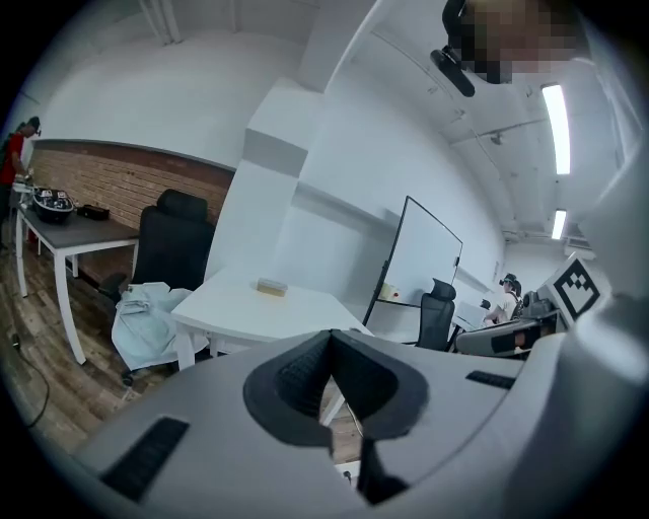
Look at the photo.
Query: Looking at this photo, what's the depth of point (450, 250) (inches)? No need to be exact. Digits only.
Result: 58
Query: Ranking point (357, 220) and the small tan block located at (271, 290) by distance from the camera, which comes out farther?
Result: point (357, 220)
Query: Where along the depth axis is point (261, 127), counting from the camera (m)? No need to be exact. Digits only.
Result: 0.69
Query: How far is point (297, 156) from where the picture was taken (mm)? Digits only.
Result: 833
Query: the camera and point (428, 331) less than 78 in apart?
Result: Yes.
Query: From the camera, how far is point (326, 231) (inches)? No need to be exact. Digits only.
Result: 50
